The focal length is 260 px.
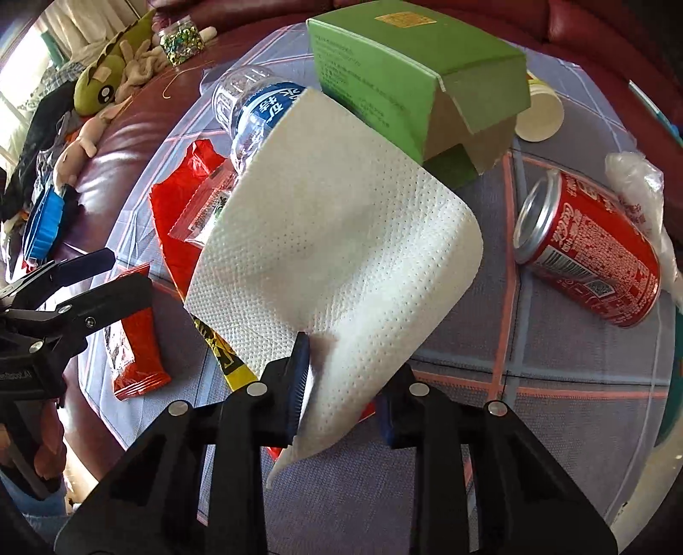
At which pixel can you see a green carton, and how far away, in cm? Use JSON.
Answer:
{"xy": [409, 72], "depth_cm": 6.9}

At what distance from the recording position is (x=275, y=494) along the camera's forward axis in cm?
11.2

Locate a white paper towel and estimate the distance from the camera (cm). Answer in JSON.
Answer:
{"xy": [333, 238], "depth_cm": 10.6}

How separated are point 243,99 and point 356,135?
100 mm

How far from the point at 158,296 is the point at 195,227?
0.300ft

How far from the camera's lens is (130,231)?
20.8cm

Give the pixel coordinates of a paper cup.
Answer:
(540, 115)

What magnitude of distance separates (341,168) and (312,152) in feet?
0.044

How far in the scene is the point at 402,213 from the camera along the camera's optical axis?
0.321 feet

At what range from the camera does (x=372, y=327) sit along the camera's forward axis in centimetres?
9.5

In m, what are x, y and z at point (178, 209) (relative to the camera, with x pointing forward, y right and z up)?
(0.147, -0.106, 0.043)

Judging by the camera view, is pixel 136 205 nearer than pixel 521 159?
No

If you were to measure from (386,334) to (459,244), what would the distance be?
43 millimetres

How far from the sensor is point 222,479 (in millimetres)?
42

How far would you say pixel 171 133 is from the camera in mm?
254

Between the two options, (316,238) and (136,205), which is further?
(136,205)

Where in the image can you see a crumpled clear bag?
(640, 183)

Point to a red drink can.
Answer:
(588, 247)

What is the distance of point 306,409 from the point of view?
97mm

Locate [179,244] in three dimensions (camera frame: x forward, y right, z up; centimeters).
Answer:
(15.1, -10.5, 2.1)

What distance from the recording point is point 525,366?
11.1 cm

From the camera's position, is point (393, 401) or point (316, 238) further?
point (316, 238)
